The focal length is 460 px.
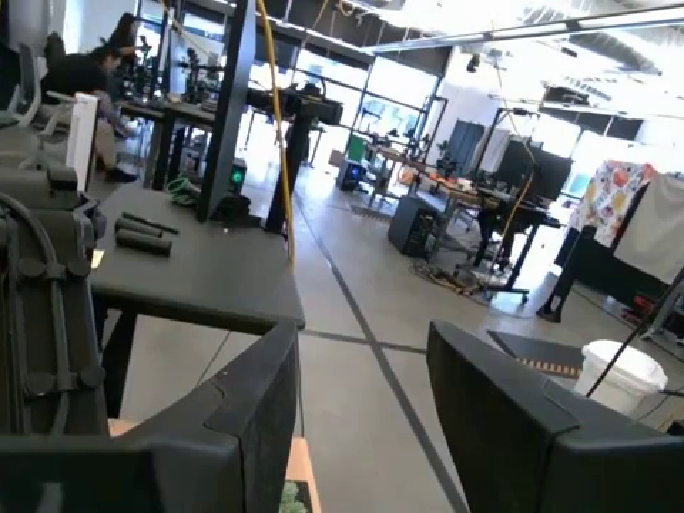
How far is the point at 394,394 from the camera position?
101.38 inches

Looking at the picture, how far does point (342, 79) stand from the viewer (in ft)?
18.387

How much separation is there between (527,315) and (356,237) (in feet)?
6.402

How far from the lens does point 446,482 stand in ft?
6.609

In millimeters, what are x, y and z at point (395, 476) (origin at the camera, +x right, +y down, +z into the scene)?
(225, 931, 1951)

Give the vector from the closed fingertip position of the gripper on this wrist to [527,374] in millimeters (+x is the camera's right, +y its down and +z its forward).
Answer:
(25, 0, -31)

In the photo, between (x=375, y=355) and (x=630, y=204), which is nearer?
(x=375, y=355)

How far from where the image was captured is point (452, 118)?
5.572 m

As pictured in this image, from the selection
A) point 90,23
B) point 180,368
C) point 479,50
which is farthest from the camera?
point 479,50

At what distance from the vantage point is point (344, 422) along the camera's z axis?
2185 millimetres

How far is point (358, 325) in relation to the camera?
3226 millimetres

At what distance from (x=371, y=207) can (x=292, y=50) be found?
2.170 metres

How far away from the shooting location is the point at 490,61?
554.6 cm

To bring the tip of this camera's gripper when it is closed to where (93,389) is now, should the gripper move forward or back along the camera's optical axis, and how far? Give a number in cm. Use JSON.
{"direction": "forward", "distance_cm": 13.9}

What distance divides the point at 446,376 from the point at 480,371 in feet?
0.050

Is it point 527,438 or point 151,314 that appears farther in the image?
point 151,314

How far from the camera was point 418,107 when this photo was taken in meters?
5.635

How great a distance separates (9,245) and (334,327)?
9.425 feet

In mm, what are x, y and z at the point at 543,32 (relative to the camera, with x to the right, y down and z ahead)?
(2107, -2347, 4929)

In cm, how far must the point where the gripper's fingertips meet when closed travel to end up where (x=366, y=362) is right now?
276.9

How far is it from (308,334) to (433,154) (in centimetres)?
342.8

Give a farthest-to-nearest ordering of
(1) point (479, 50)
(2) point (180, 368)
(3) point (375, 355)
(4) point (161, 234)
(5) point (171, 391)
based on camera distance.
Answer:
(1) point (479, 50) → (3) point (375, 355) → (2) point (180, 368) → (5) point (171, 391) → (4) point (161, 234)

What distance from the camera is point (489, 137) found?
16.413 feet

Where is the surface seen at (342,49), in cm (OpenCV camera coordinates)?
(0.4, -243.4, 546.7)

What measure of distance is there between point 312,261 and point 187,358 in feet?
6.687

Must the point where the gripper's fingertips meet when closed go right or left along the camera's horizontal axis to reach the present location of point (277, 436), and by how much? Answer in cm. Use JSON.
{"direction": "left", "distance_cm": 1.8}

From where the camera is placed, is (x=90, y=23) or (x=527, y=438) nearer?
(x=527, y=438)
